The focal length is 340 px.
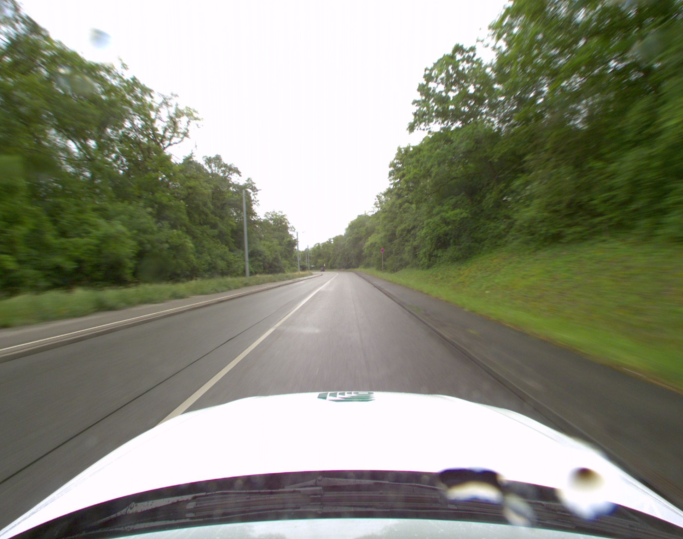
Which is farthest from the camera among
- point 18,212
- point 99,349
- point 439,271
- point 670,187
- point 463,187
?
point 463,187

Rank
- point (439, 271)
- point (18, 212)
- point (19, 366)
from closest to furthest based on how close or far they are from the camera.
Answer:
1. point (19, 366)
2. point (18, 212)
3. point (439, 271)

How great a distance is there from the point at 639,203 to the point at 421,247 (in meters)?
18.8

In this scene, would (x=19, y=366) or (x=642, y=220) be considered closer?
(x=19, y=366)

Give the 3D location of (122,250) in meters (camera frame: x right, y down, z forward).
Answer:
(-10.87, -0.96, 17.03)

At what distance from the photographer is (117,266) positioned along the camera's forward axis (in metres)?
17.7

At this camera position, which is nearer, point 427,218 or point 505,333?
point 505,333

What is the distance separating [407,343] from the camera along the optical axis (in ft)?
21.5

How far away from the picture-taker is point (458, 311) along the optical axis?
9258 mm

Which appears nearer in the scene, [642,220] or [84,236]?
[642,220]

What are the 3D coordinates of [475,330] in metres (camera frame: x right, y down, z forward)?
(2.61, 1.16, 6.73)

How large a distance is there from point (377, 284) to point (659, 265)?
53.5ft

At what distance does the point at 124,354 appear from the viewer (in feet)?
20.3

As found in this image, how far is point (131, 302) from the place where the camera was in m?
13.5

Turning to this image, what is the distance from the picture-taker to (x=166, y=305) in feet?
44.7

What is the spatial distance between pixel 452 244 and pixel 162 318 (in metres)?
20.9

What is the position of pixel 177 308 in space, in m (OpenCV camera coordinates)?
(-5.91, 1.40, 12.36)

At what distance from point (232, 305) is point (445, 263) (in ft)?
55.9

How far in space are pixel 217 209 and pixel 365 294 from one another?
109 ft

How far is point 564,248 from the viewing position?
13.6 m

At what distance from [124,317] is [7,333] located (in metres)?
2.69

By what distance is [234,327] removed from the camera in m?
8.71

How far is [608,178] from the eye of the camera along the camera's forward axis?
13.2m
